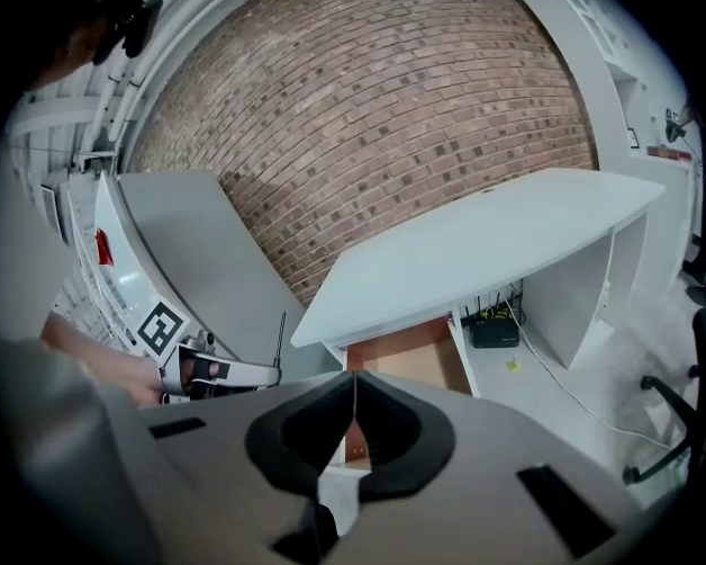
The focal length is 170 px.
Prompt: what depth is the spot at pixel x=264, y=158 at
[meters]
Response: 0.673 meters, roughly.

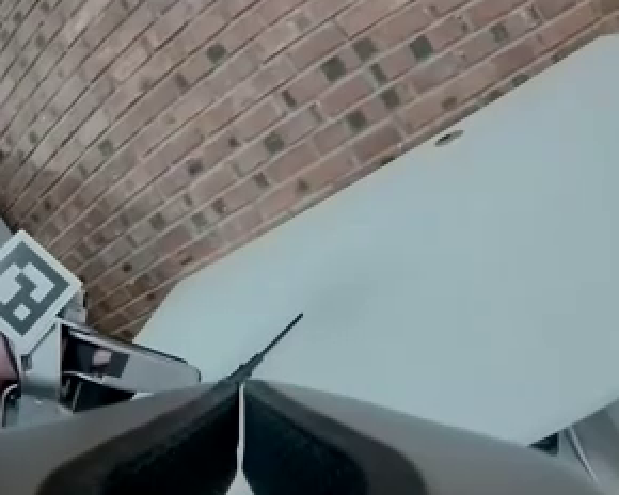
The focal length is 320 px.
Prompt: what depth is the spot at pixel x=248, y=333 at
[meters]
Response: 0.406 meters, roughly.

